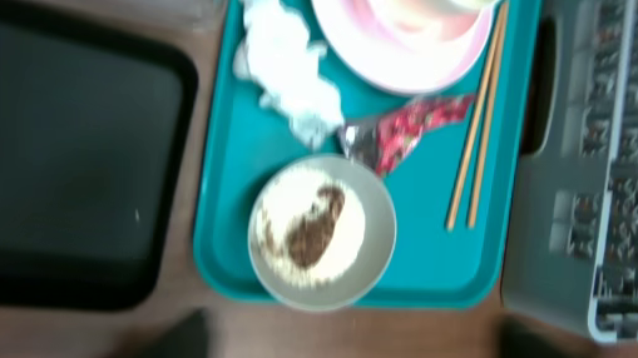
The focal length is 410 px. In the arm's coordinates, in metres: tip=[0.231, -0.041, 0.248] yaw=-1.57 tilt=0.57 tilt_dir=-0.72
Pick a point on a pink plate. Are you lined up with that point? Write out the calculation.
Pink plate: at (405, 70)
Spot straight below the gripper: (229, 213)
Offset right in the image ≈ 0.152 m
Offset up in the image ≈ 0.127 m
Image right, in the arm's axes = (cos(yaw), sin(yaw)) = (cos(-1.57), sin(-1.57)) = (0.001, -1.000)
Image up, in the arm's axes = (-sin(yaw), cos(yaw)) = (1.000, 0.001)
Move = offset right × image right + offset up × image up = 0.152 × (0.001, -1.000) + 0.127 × (1.000, 0.001) = (0.127, -0.152) m
Target = tip + move = (0.231, -0.041) + (0.127, -0.152) = (0.358, -0.193) m
Length of the move = √(0.127² + (-0.152)²) = 0.198 m
Lined up (within 0.02 m)? 0.198 ≥ 0.02, so no
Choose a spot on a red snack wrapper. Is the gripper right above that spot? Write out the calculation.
Red snack wrapper: at (380, 138)
Spot straight below the gripper: (229, 213)
Offset right in the image ≈ 0.120 m
Offset up in the image ≈ 0.063 m
Image right, in the arm's axes = (cos(yaw), sin(yaw)) = (cos(-1.57), sin(-1.57)) = (0.001, -1.000)
Image up, in the arm's axes = (-sin(yaw), cos(yaw)) = (1.000, 0.001)
Move = offset right × image right + offset up × image up = 0.120 × (0.001, -1.000) + 0.063 × (1.000, 0.001) = (0.063, -0.120) m
Target = tip + move = (0.231, -0.041) + (0.063, -0.120) = (0.294, -0.161) m
Length of the move = √(0.063² + (-0.120)²) = 0.136 m
Lined up (within 0.02 m)? 0.136 ≥ 0.02, so no
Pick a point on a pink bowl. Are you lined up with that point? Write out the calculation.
Pink bowl: at (451, 30)
Spot straight below the gripper: (229, 213)
Offset right in the image ≈ 0.177 m
Offset up in the image ≈ 0.157 m
Image right, in the arm's axes = (cos(yaw), sin(yaw)) = (cos(-1.57), sin(-1.57)) = (0.001, -1.000)
Image up, in the arm's axes = (-sin(yaw), cos(yaw)) = (1.000, 0.001)
Move = offset right × image right + offset up × image up = 0.177 × (0.001, -1.000) + 0.157 × (1.000, 0.001) = (0.157, -0.177) m
Target = tip + move = (0.231, -0.041) + (0.157, -0.177) = (0.388, -0.218) m
Length of the move = √(0.157² + (-0.177)²) = 0.237 m
Lined up (within 0.02 m)? 0.237 ≥ 0.02, so no
